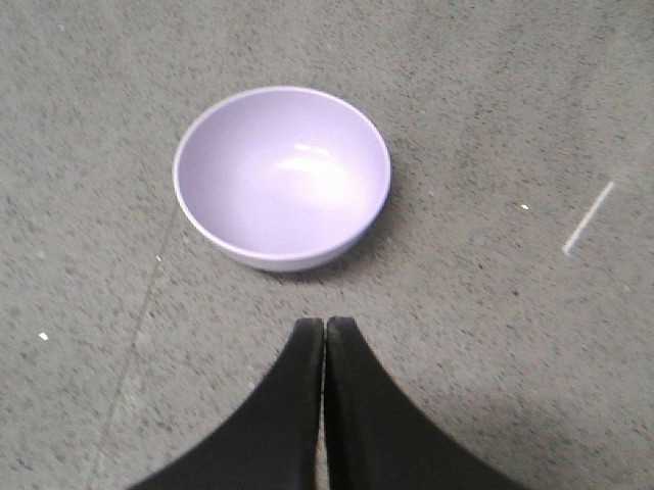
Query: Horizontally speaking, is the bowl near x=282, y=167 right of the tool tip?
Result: nope
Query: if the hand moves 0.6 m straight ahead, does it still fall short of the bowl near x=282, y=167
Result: nope
